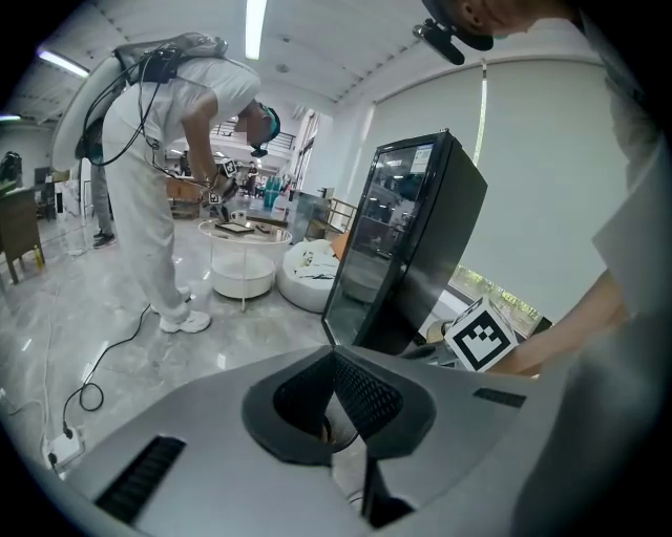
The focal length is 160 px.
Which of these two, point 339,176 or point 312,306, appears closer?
point 312,306

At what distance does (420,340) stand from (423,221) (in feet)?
2.906

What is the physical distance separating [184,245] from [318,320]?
1.635 metres

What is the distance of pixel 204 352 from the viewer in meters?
0.553

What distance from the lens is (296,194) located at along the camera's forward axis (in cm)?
222.1

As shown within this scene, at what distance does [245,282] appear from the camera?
0.870 m

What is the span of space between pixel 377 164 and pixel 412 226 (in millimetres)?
377

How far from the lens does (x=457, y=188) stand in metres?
0.412

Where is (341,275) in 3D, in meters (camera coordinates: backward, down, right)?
(-0.820, 0.030, 0.052)

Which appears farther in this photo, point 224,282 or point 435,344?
point 224,282

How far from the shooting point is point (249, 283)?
889mm

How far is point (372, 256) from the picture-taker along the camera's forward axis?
614 mm

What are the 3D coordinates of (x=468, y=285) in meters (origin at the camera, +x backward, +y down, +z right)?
(-1.000, 0.126, 1.056)

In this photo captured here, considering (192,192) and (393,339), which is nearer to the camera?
(393,339)

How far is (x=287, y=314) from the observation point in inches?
38.20

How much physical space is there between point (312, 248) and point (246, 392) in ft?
4.973

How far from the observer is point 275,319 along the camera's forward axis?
0.898m
